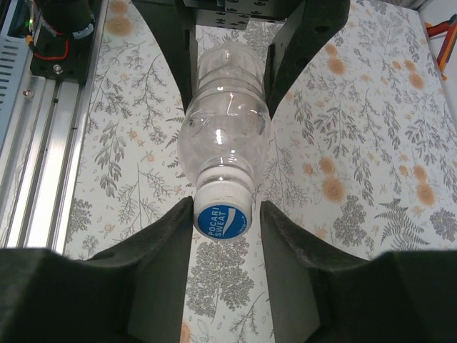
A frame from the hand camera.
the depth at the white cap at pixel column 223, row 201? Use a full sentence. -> In this image, the depth of the white cap at pixel column 223, row 201 is roughly 5.2 inches.
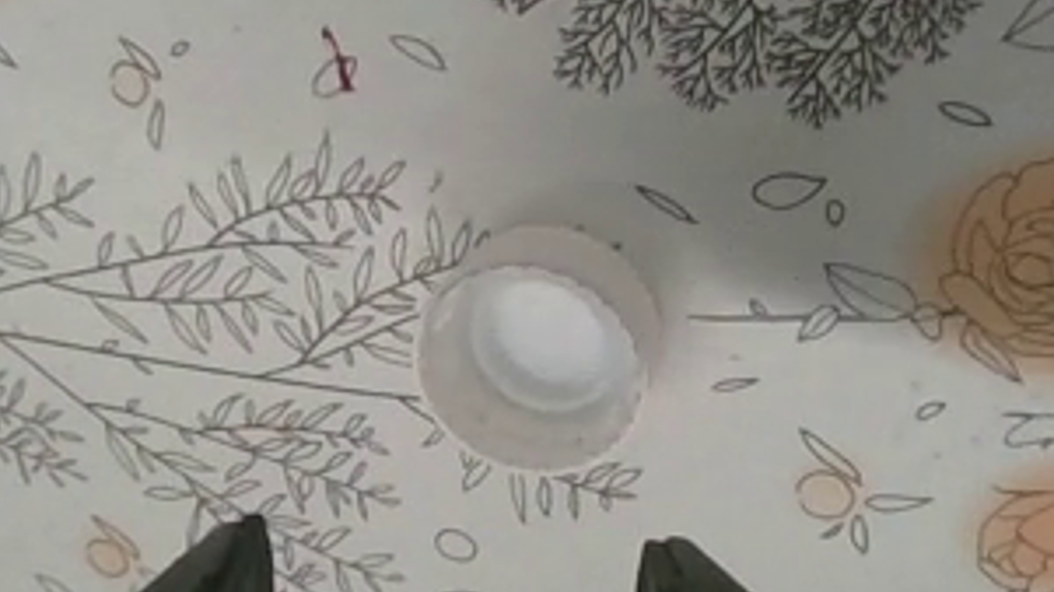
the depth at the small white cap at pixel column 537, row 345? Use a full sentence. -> In this image, the depth of the small white cap at pixel column 537, row 345 is roughly 7.3 inches.
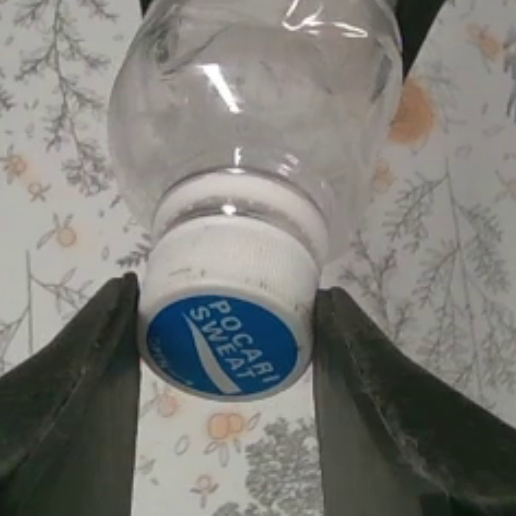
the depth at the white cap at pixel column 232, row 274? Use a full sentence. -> In this image, the depth of the white cap at pixel column 232, row 274 is roughly 5.3 inches.
